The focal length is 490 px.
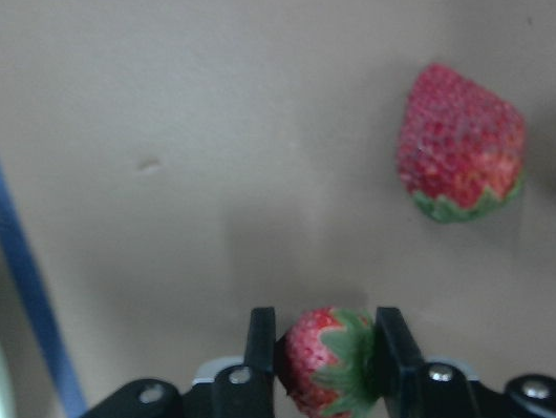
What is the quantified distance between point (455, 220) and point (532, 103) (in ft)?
0.136

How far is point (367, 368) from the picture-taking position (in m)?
0.139

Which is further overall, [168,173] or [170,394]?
[168,173]

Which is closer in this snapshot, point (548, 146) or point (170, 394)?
point (170, 394)

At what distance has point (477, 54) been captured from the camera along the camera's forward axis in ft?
0.420

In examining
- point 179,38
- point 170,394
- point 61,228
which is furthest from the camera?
point 61,228

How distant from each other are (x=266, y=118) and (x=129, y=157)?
0.042 metres

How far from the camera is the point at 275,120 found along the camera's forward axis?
0.137 metres

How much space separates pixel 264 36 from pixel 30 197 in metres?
0.085

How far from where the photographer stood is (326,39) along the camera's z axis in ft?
0.424

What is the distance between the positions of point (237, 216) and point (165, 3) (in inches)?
2.40

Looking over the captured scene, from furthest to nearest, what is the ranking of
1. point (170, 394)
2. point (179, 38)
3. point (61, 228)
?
1. point (61, 228)
2. point (179, 38)
3. point (170, 394)

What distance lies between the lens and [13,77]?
139mm

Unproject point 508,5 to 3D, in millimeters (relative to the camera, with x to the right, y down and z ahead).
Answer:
(58, -51, 124)

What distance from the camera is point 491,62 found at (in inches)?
5.06

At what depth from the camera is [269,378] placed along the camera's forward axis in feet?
0.390

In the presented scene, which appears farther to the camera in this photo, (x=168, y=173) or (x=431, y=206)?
(x=168, y=173)

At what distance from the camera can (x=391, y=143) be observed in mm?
137

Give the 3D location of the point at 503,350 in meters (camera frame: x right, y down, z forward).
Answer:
(0.074, 0.046, 0.158)

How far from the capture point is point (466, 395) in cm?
10.1

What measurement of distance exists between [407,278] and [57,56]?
0.392 ft

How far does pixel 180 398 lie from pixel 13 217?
0.083 metres

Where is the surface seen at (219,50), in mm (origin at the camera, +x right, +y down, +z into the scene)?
(-15, -42, 132)
